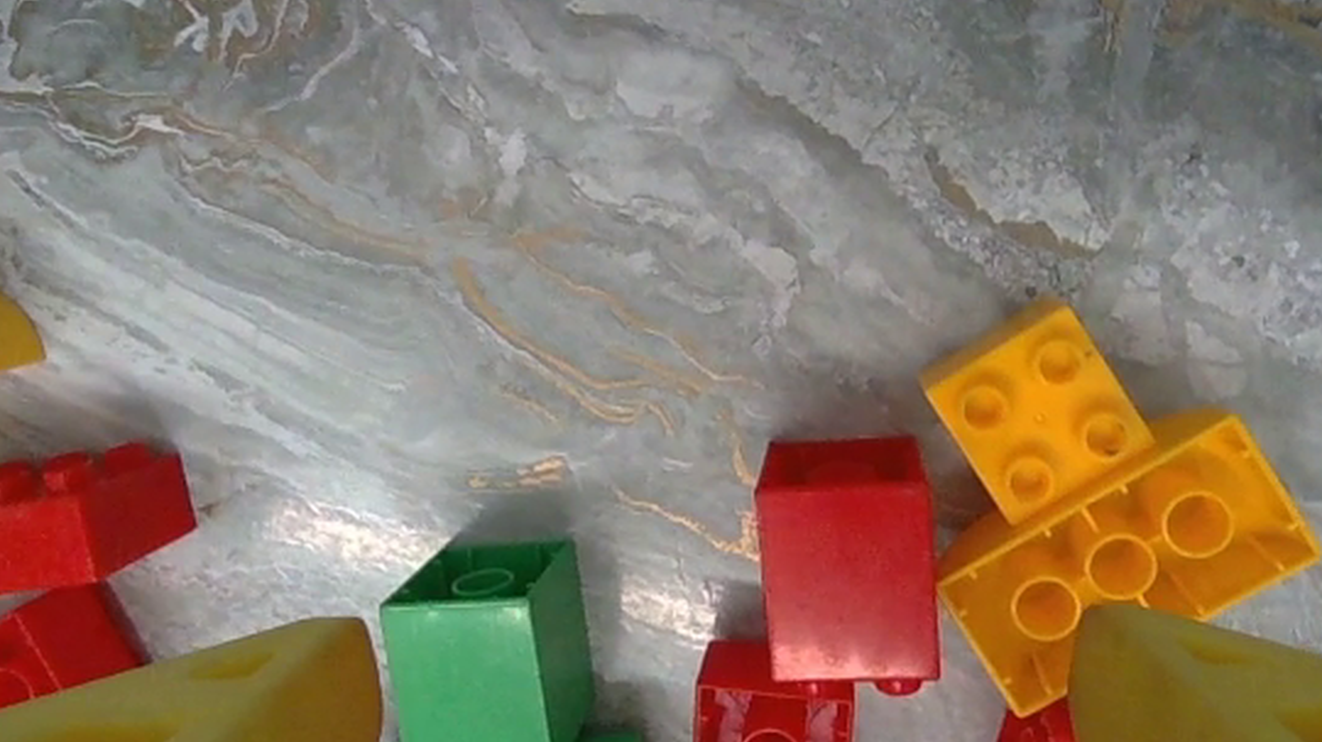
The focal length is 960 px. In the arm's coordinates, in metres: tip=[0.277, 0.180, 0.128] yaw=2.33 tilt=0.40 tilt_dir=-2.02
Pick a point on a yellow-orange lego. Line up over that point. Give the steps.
Yellow-orange lego: at (1193, 527)
Where the gripper would land: (798, 429)
Error right in the picture ≈ 0.075 m
Error up in the picture ≈ -0.015 m
Picture right, in the arm's axes = (cos(yaw), sin(yaw)) = (cos(2.33), sin(2.33)) = (-0.688, 0.725)
Picture up, in the arm's axes = (-sin(yaw), cos(yaw)) = (-0.725, -0.688)
Move = error right × picture right + error up × picture up = 0.075 × (-0.688, 0.725) + (-0.015) × (-0.725, -0.688) = (-0.041, 0.065) m
Target = tip + move = (0.277, 0.180) + (-0.041, 0.065) = (0.236, 0.245) m
Length of the move = √((-0.041)² + 0.065²) = 0.077 m
Lined up to begin with (within 0.02 m)? 0.077 ≥ 0.02, so no
